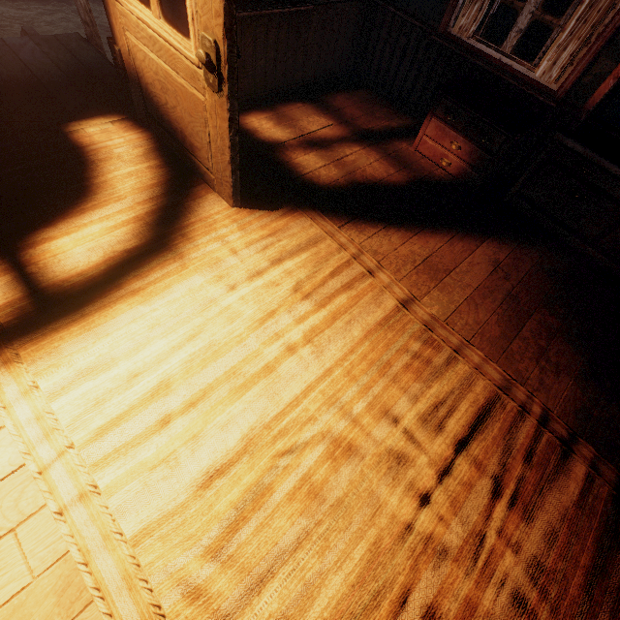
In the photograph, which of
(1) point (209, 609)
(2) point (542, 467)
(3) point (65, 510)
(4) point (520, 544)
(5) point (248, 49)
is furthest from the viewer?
(5) point (248, 49)

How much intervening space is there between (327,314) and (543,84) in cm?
335

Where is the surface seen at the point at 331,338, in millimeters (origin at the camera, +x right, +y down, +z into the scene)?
(156, 205, 2223)

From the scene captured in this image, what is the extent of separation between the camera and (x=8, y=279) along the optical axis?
2.04 meters

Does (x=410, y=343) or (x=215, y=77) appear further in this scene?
(x=410, y=343)

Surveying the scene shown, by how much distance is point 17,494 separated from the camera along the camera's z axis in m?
1.53

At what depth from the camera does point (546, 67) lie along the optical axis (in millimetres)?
3076

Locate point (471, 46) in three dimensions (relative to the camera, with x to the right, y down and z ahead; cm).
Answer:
(177, -289, 341)

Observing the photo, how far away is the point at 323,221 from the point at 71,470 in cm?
245

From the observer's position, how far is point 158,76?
243cm

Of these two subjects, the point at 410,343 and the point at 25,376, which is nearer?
the point at 25,376

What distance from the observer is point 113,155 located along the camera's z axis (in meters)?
2.81

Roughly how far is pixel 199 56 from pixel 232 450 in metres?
2.28

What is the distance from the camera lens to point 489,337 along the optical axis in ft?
8.30

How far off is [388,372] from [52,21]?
8.47 m

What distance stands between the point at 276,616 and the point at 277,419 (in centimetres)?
87

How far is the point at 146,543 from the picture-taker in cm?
149

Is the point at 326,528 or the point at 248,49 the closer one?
the point at 326,528

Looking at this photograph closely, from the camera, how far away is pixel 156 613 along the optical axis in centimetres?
138

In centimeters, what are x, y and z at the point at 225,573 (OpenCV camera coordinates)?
(-40, 125, 148)

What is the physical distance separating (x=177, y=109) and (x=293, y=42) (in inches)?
81.6

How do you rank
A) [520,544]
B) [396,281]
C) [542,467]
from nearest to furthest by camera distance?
[520,544], [542,467], [396,281]

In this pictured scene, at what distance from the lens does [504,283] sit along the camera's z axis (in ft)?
9.46
